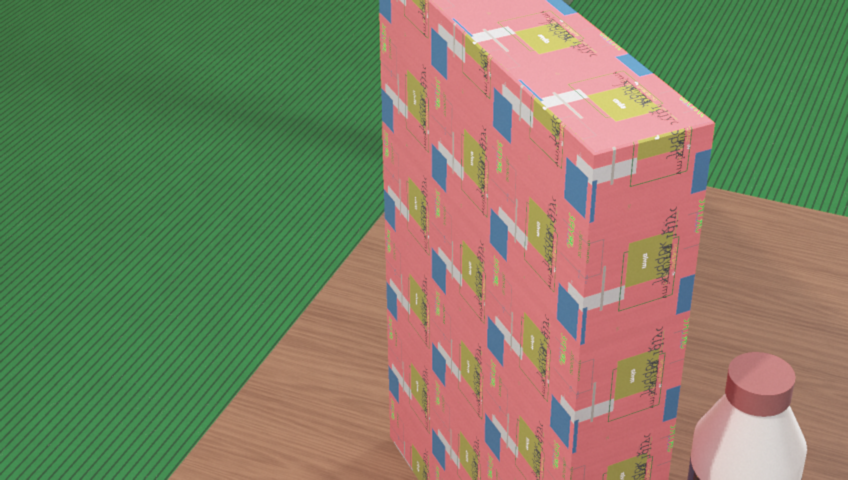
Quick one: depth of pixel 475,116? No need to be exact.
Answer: About 595 millimetres.
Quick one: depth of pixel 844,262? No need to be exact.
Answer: About 956 millimetres.
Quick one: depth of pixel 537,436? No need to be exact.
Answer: About 621 millimetres.
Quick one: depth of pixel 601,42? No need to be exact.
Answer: About 576 millimetres.
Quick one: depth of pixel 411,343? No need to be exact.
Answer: About 744 millimetres.
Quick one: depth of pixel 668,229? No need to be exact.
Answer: About 546 millimetres.
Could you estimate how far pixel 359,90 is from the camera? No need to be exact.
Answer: About 2867 millimetres.
